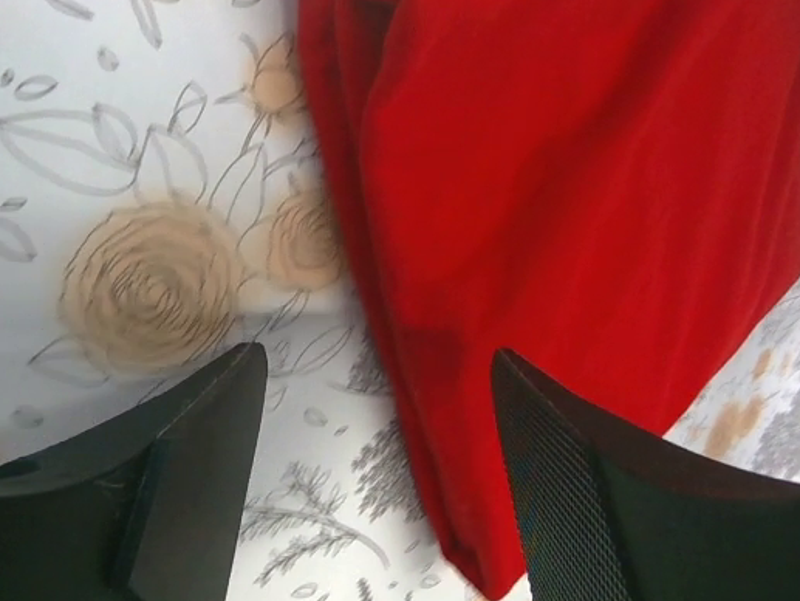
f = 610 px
The axial distance from the jaws to the red cloth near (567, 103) is 7 centimetres.
The red cloth lies to the gripper's right.
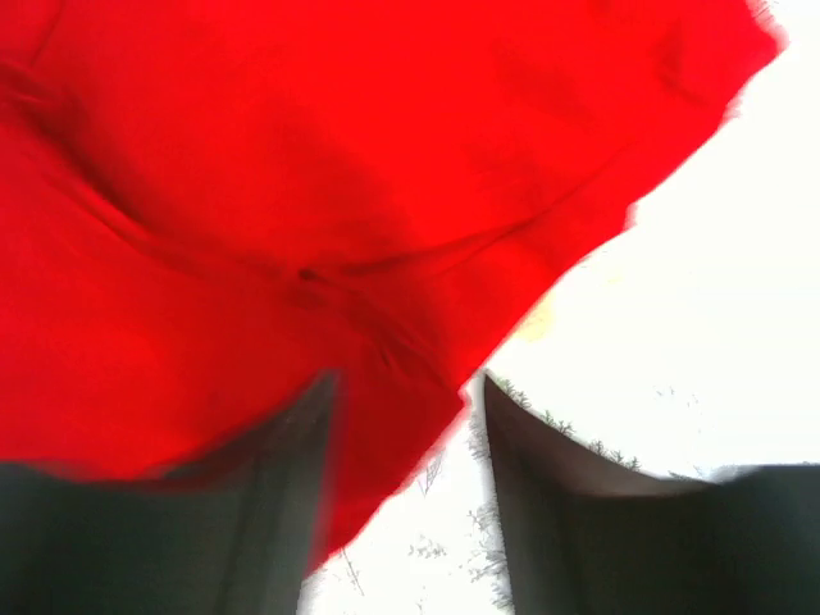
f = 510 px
The axial distance from the jaws to the red cloth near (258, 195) is 6 centimetres.
The red cloth lies to the gripper's left.
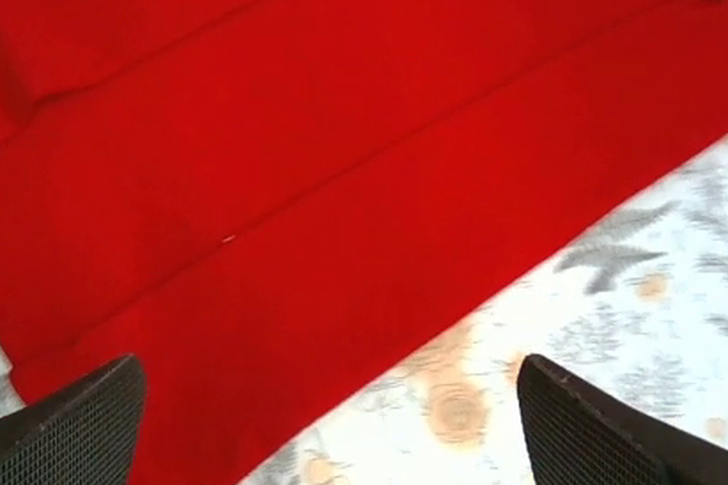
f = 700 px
The axial distance from the jaws to the red cloth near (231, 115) is 16 centimetres.
The red cloth lies to the gripper's left.
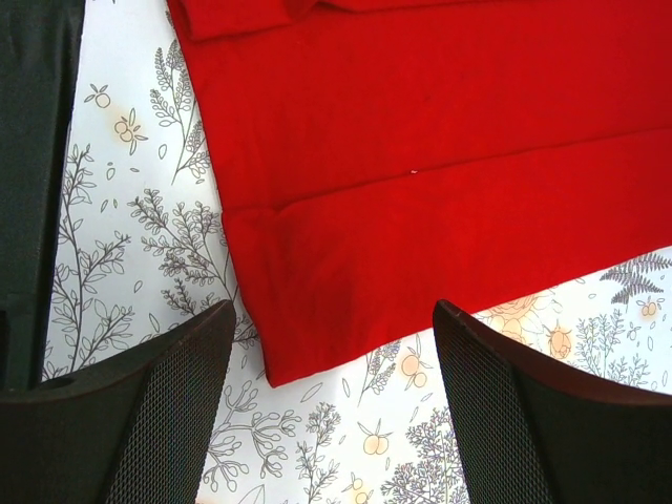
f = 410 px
The axial distance from the jaws to the red cloth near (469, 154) is 11 centimetres.
The red cloth lies to the gripper's right.
